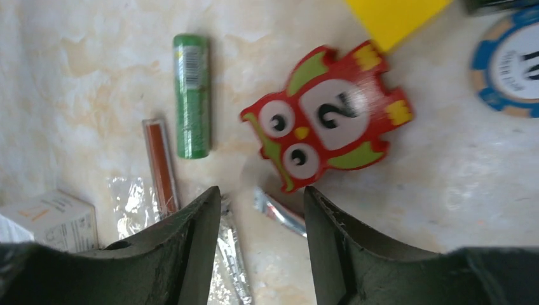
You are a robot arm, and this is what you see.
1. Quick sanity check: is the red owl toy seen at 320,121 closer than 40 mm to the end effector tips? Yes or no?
No.
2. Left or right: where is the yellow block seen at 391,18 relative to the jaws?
Right.
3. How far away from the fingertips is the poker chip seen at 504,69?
116 mm.
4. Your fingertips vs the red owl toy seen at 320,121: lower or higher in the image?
Lower.
